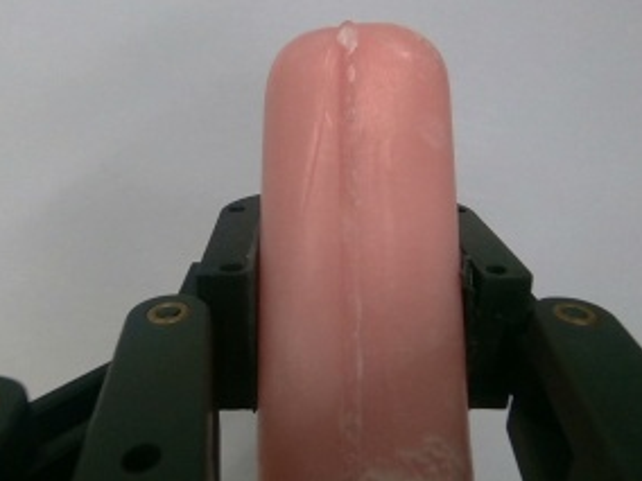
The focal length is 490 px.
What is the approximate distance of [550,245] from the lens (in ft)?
0.586

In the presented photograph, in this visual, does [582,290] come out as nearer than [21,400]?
No

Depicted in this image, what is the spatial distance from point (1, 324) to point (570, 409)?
163mm

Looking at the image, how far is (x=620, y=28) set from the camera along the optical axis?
207mm

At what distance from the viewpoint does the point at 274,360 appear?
76mm

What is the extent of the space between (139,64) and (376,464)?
6.75 inches

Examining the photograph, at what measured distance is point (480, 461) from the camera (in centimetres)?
15.6

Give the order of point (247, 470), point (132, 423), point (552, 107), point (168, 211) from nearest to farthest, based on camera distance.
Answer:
point (132, 423) → point (247, 470) → point (168, 211) → point (552, 107)

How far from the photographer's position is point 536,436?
7.4 centimetres

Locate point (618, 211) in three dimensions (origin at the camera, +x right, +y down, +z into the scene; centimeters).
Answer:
(11.1, -1.1, 18.5)

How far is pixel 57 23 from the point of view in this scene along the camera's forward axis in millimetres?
188

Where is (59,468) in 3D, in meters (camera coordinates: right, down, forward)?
(-0.034, 0.030, 0.062)

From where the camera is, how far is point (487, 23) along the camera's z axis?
20.3 cm

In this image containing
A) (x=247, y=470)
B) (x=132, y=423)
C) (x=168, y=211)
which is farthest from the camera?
(x=168, y=211)

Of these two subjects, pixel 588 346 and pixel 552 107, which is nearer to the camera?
pixel 588 346

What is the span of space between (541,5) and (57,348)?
0.744 ft

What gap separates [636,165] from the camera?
19.0 centimetres

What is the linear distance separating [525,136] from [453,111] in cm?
2.9

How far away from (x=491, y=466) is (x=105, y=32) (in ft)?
0.683

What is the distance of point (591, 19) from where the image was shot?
20.7 centimetres

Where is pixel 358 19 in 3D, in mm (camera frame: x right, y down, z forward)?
(15, -89, 199)

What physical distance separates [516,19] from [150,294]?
0.593 feet
